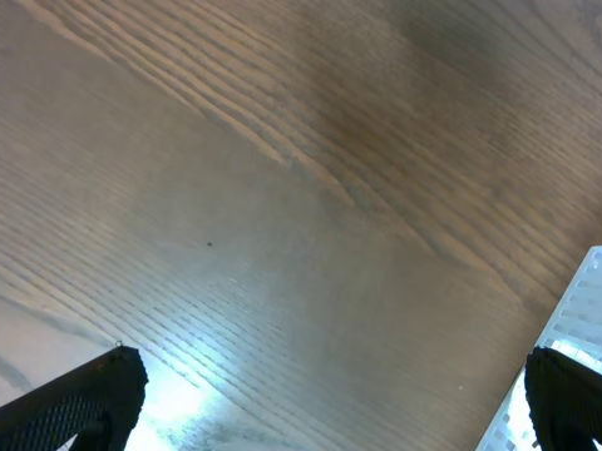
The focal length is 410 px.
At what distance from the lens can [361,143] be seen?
0.322 metres

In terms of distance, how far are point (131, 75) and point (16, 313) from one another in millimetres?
196

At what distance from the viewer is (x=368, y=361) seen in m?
0.316

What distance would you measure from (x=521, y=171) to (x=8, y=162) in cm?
39.9

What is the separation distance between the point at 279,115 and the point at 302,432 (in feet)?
0.809

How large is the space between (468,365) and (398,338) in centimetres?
6.2

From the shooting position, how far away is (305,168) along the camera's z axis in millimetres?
320

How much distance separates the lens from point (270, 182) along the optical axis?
0.319 m

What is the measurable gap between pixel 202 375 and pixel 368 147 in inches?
8.56

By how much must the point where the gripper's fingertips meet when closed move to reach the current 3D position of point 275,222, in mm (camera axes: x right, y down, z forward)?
(-25, -36, 223)

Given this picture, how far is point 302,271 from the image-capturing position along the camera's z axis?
31.7cm

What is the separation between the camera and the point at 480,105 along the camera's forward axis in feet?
1.068

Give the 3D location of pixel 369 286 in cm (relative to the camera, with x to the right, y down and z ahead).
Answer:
(5.4, 4.8, 31.8)

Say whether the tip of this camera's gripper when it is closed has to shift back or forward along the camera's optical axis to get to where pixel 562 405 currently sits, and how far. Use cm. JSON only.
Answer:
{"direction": "back", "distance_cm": 1.9}

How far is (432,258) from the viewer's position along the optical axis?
0.320 m

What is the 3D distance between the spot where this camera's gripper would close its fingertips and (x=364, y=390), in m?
0.244

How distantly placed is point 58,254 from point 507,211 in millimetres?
351

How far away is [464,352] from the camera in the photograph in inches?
12.51

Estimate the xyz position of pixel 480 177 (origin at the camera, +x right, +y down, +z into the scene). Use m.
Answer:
(0.147, -0.040, 0.323)

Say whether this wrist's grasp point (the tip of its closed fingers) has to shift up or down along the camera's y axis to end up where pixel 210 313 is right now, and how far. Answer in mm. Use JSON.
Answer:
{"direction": "down", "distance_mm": 33}

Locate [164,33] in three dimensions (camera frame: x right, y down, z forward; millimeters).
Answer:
(-105, -149, 322)

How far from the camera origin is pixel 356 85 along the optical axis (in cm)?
32.4
